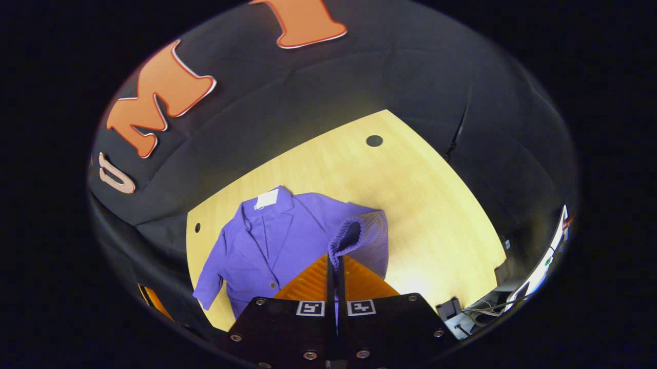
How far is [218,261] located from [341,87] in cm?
72.0

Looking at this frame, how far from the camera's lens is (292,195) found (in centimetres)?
46.9

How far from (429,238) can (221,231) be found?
2.025 feet

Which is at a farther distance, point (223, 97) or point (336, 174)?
point (336, 174)

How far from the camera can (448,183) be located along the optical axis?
1.112 ft

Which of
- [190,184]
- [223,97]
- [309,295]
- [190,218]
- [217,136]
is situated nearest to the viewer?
[309,295]

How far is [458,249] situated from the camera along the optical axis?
0.256 m

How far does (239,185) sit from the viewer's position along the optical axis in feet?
1.893

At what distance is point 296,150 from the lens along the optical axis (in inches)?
22.25

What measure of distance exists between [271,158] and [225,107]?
0.978 ft

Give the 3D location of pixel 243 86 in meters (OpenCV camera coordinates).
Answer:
(-0.189, -0.259, 0.256)

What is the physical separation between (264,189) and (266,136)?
0.647 ft

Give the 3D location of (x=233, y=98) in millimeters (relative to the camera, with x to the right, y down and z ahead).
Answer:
(-221, -239, 273)

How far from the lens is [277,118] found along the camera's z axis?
1.292 feet

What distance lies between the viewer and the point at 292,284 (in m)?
0.089

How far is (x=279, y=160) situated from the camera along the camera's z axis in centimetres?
56.8

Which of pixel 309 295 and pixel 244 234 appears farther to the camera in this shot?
pixel 244 234

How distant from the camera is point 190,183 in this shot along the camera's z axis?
1.507 feet

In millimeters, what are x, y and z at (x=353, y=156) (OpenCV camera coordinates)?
(71, -112, 476)

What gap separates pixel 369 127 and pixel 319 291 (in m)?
0.553

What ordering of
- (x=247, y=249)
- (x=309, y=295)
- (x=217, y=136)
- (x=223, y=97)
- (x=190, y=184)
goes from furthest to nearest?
(x=190, y=184) → (x=247, y=249) → (x=217, y=136) → (x=223, y=97) → (x=309, y=295)

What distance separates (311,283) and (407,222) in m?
0.303

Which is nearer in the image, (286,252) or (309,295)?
(309,295)
